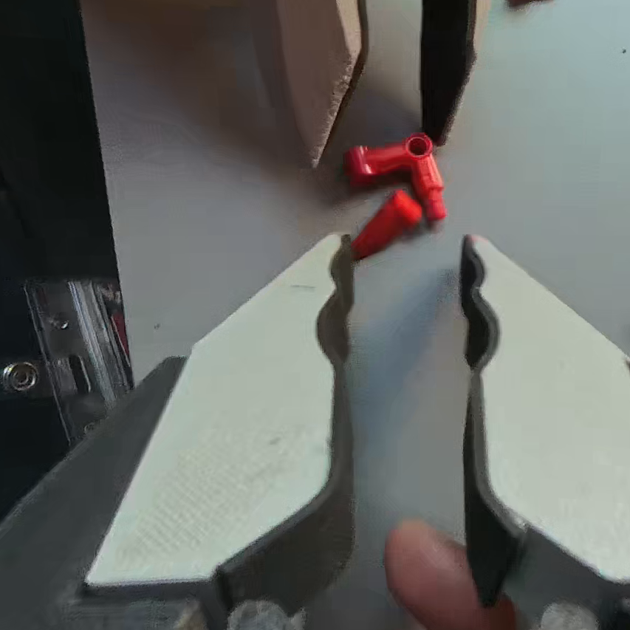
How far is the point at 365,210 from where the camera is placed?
0.516 ft

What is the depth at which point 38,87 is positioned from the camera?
0.899 feet

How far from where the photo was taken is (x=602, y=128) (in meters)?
0.157

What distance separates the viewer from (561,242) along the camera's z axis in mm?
151

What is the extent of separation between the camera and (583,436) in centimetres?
7.6

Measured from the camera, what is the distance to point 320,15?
107 millimetres
